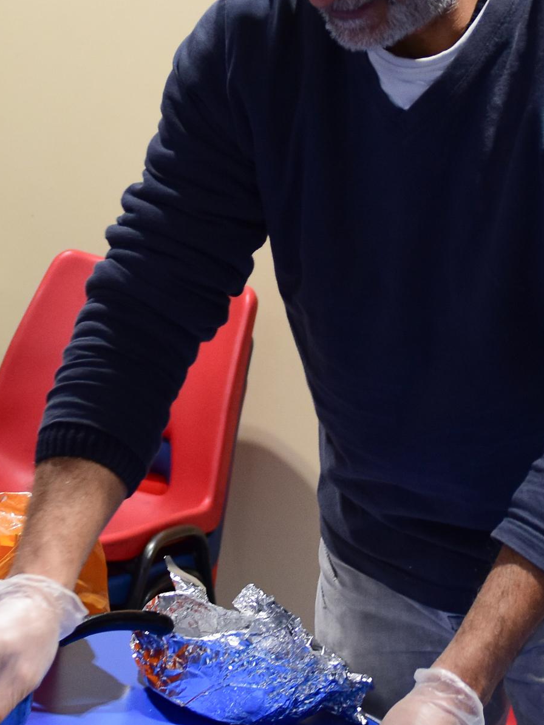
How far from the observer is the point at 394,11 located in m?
1.05

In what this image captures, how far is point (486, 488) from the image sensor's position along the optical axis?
47.7 inches

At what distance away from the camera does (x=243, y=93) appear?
124cm

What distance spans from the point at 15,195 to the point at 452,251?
1839mm

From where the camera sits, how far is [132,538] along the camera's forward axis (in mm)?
2109

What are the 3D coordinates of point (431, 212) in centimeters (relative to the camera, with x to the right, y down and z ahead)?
(16, -15, 116)

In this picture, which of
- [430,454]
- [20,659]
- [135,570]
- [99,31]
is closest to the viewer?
[20,659]

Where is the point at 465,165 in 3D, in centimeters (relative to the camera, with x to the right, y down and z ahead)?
(19, -19, 113)

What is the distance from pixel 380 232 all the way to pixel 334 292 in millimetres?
84

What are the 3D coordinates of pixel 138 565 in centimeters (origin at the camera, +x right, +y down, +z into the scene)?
(-23, 35, 211)

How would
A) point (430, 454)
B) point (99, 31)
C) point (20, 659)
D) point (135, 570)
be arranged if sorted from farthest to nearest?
point (99, 31) > point (135, 570) > point (430, 454) > point (20, 659)

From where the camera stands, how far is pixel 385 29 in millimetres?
1063

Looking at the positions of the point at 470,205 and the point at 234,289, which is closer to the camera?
the point at 470,205

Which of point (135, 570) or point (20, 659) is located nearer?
point (20, 659)

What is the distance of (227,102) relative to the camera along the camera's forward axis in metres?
1.27

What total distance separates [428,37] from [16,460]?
161 centimetres

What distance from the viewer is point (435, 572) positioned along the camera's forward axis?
4.17 feet

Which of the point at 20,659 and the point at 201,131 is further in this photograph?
the point at 201,131

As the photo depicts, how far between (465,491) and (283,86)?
46cm

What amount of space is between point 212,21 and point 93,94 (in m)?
1.45

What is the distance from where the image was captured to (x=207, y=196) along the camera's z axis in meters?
1.30

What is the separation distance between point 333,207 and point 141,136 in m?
1.50

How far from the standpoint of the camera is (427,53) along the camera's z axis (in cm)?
116
